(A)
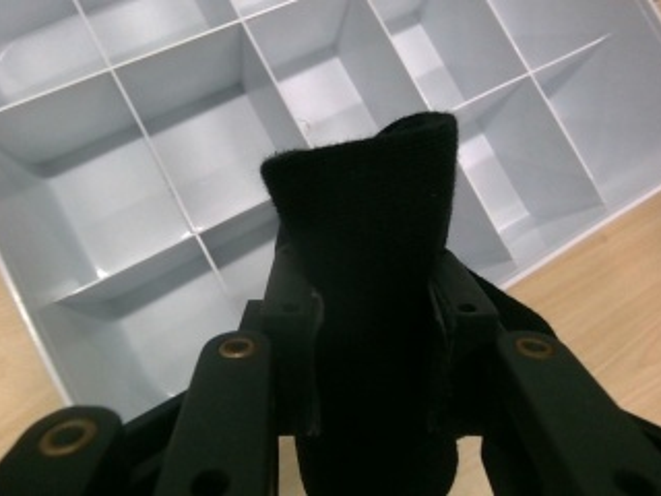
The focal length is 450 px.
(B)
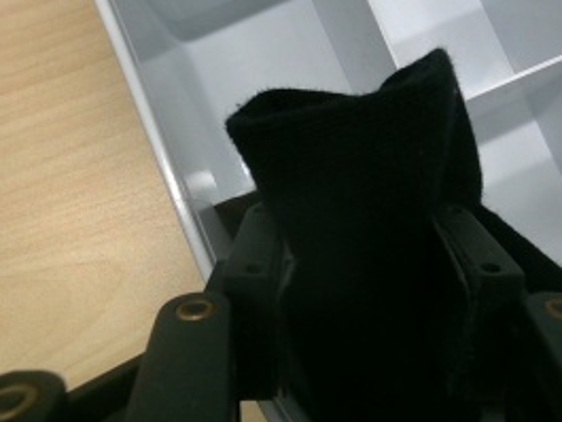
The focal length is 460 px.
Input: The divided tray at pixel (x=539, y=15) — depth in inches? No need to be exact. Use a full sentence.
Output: Judging by eye, the divided tray at pixel (x=539, y=15) is 6 inches from the camera.
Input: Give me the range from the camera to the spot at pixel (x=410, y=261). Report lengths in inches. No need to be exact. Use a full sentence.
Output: The spot at pixel (x=410, y=261) lies at roughly 3 inches from the camera.
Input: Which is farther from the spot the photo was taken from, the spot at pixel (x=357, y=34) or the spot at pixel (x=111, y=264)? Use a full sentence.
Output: Comparing the spot at pixel (x=111, y=264) and the spot at pixel (x=357, y=34), the more distant object is the spot at pixel (x=111, y=264).
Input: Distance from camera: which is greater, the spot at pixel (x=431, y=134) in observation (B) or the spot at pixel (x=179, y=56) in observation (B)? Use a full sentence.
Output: Between the spot at pixel (x=431, y=134) in observation (B) and the spot at pixel (x=179, y=56) in observation (B), the greater distance from the camera belongs to the spot at pixel (x=179, y=56) in observation (B).
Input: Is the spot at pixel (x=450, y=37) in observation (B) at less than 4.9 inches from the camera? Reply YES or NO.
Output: NO
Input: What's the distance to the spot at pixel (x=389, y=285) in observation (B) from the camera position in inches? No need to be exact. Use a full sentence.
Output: Looking through the camera, the spot at pixel (x=389, y=285) in observation (B) is about 3 inches away.
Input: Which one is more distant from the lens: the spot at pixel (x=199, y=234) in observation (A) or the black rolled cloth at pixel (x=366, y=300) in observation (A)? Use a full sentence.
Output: Checking the spot at pixel (x=199, y=234) in observation (A) against the black rolled cloth at pixel (x=366, y=300) in observation (A), the farther from the camera turns out to be the spot at pixel (x=199, y=234) in observation (A).
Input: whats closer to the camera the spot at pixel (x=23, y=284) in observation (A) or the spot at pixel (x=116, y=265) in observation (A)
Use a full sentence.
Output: Comparing the spot at pixel (x=23, y=284) in observation (A) and the spot at pixel (x=116, y=265) in observation (A), the smaller distance from the camera belongs to the spot at pixel (x=23, y=284) in observation (A).
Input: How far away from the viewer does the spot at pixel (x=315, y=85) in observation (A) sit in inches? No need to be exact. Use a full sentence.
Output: Looking through the camera, the spot at pixel (x=315, y=85) in observation (A) is about 10 inches away.
